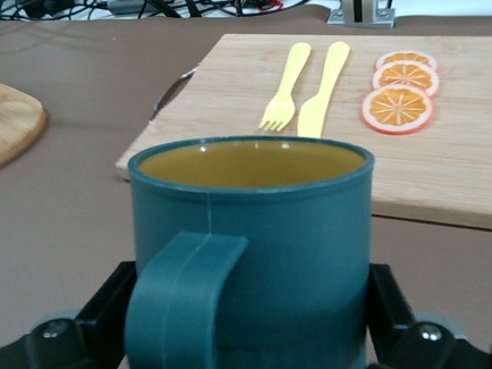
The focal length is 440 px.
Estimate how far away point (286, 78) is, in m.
0.42
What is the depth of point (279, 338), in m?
0.12
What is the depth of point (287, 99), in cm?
39.4
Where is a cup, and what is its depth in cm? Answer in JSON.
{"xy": [247, 305], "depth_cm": 11.1}
